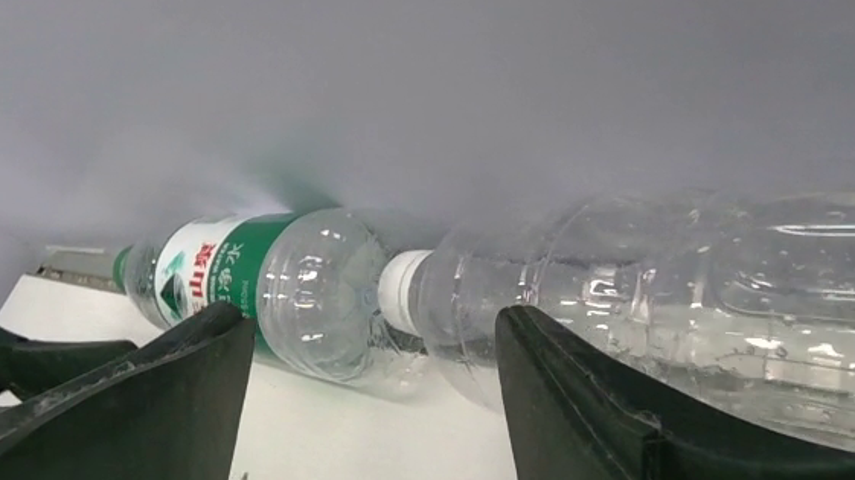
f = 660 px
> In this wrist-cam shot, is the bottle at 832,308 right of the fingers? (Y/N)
Y
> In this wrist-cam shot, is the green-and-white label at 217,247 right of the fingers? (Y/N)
N
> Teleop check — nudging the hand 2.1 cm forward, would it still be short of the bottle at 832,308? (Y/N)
N
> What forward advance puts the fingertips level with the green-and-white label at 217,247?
86 mm
